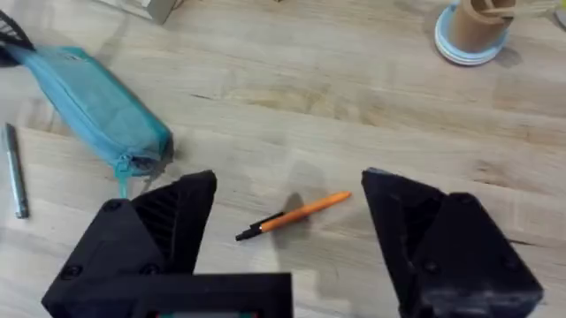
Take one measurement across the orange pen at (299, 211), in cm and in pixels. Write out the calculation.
True size ≈ 14.4 cm
Endpoints: (236, 236), (350, 192)
Size in pixels = √((350 − 236)² + (236 − 192)²) = 122 px
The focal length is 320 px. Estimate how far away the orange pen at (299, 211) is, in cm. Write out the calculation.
Distance = focal length × true size ÷ size in pixels = 320 × 14.4 ÷ 122 = 37.8 cm
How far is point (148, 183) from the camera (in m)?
0.42
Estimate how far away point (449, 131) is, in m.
0.38
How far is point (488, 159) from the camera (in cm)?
37.1
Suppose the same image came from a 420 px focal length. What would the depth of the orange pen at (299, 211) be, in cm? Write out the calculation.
Distance = focal length × true size ÷ size in pixels = 420 × 14.4 ÷ 122 = 49.6 cm
